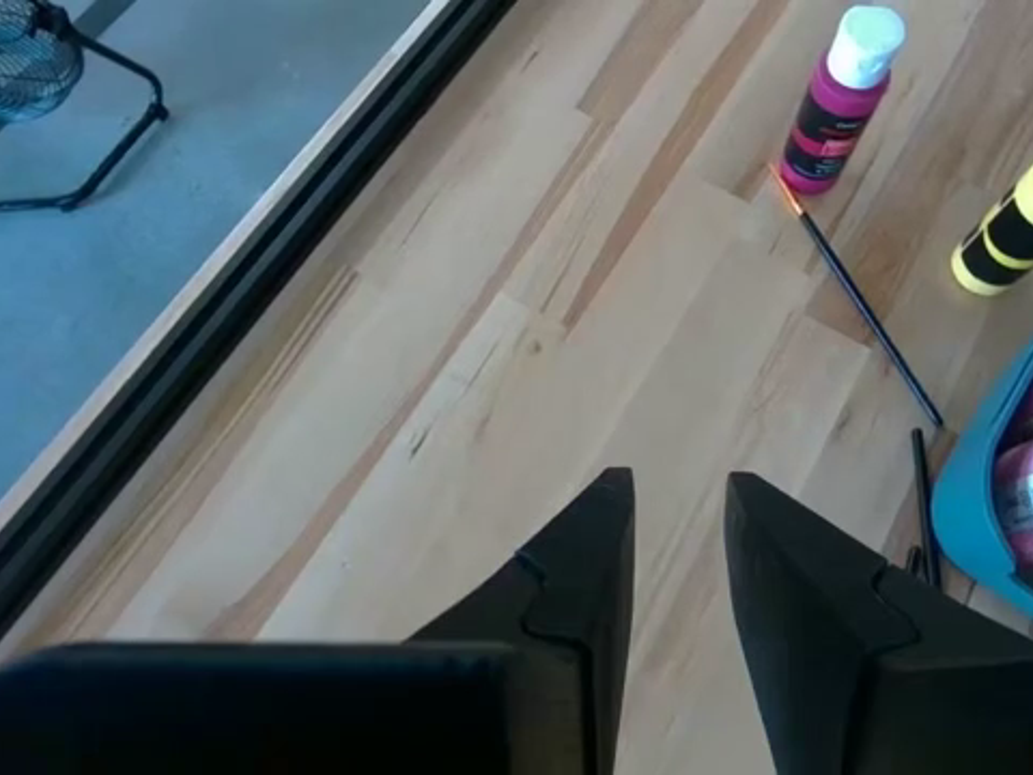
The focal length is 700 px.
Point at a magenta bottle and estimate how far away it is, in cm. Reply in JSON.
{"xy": [846, 87], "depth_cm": 30.3}
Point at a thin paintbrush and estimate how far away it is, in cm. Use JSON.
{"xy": [803, 216], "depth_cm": 36.9}
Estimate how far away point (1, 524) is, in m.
0.301
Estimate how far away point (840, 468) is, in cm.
32.9
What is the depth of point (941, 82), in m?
0.400
